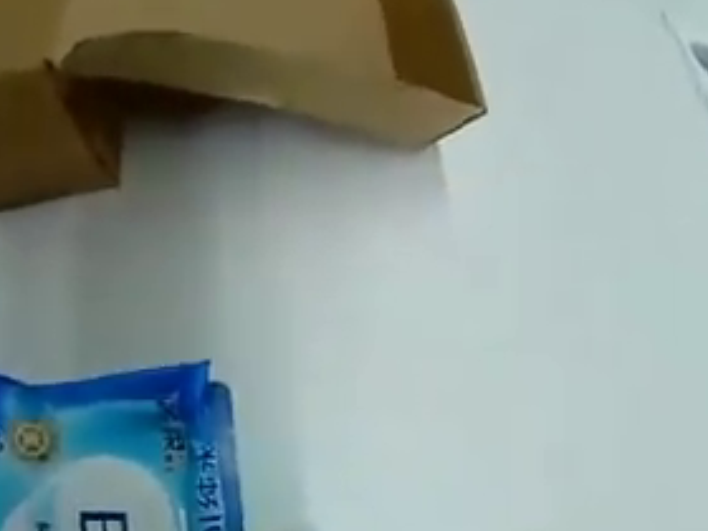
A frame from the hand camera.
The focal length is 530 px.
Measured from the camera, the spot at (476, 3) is 29 centimetres away.
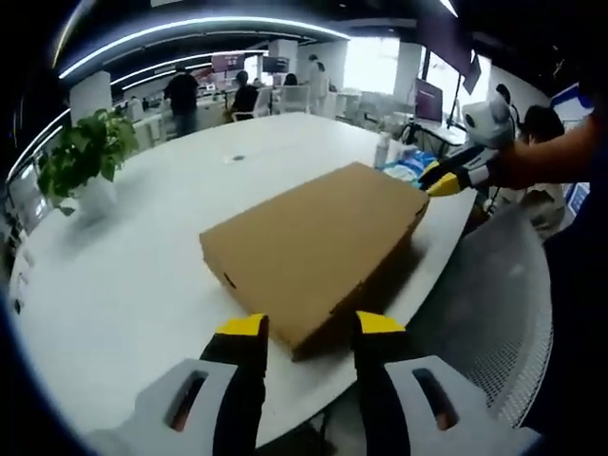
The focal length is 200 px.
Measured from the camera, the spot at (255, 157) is 58 centimetres away.
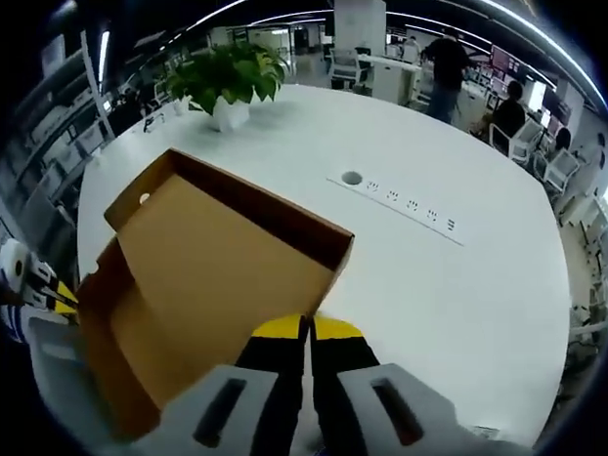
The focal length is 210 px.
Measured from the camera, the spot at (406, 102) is 238 centimetres away.
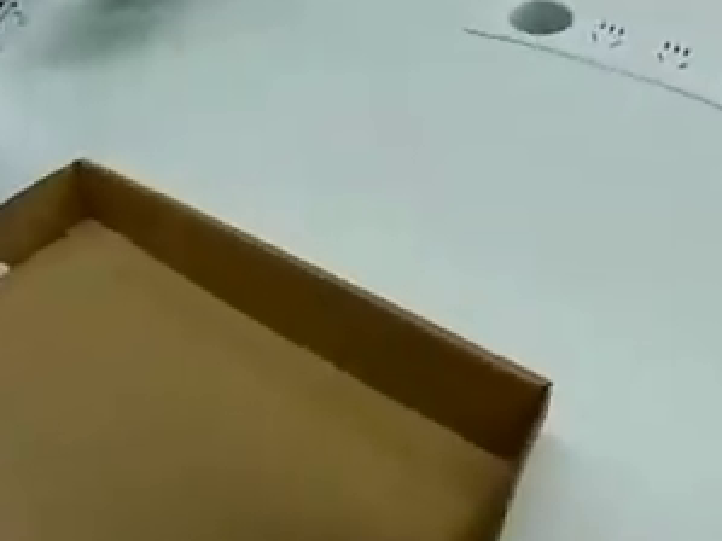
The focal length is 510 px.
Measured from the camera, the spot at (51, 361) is 23 centimetres away.
